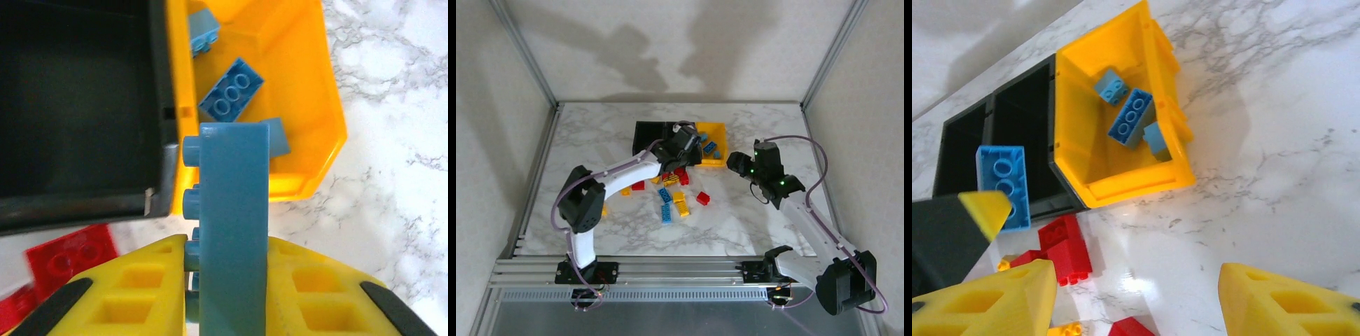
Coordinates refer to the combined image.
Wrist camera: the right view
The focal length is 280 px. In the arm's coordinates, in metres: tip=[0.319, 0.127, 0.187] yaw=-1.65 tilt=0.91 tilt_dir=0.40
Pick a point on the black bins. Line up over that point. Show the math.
Black bins: at (1017, 98)
Spot straight below the gripper: (1243, 272)
Gap right in the image ≈ -0.258 m
Gap up in the image ≈ 0.224 m
Image right, in the arm's axes = (cos(yaw), sin(yaw)) = (cos(-1.65), sin(-1.65)) = (-0.079, -0.997)
Image up, in the arm's axes = (-sin(yaw), cos(yaw)) = (0.997, -0.079)
Move = gap right × image right + gap up × image up = -0.258 × (-0.079, -0.997) + 0.224 × (0.997, -0.079) = (0.244, 0.240) m
Goal = tip + move = (0.319, 0.127) + (0.244, 0.240) = (0.563, 0.367) m
Length of the move = √(0.244² + 0.240²) = 0.342 m
Lined up already (within 0.02 m)? 0.342 ≥ 0.02, so no
